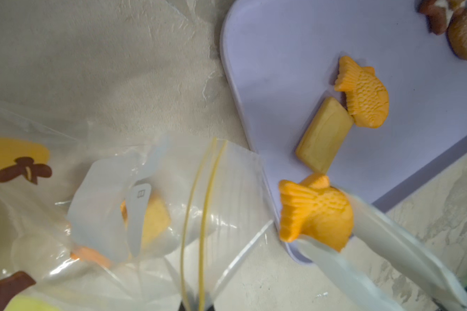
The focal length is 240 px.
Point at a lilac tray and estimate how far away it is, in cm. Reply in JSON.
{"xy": [440, 113], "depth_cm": 24.9}
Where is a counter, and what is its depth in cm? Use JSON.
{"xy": [93, 40], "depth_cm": 14.5}
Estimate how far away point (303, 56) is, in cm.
19.0
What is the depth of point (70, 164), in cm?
15.1
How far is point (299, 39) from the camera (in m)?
0.186
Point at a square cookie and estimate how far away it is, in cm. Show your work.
Location: (324, 135)
Endpoints: (308, 166), (342, 105)
Apparent size = √((342 - 308)² + (166 - 105)²) = 70 px
True size ≈ 5.6 cm
Distance = focal length × true size / apparent size = 240 × 5.6 / 70 = 19.2 cm
